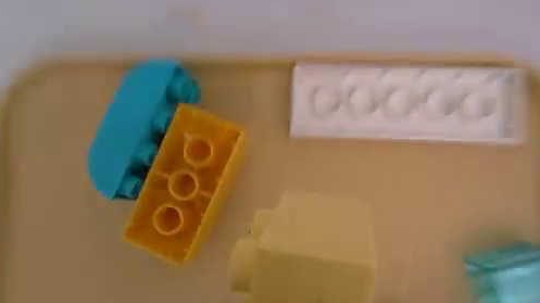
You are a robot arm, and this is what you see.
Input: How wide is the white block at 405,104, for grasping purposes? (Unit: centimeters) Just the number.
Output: 3.1
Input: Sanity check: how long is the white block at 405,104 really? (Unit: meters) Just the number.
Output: 0.093
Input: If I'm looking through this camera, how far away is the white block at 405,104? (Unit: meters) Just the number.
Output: 0.177
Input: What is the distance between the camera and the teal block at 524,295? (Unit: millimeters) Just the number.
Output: 154
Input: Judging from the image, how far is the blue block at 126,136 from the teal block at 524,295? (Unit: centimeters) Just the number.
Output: 16.4
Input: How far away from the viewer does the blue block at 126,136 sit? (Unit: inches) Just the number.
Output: 6.8
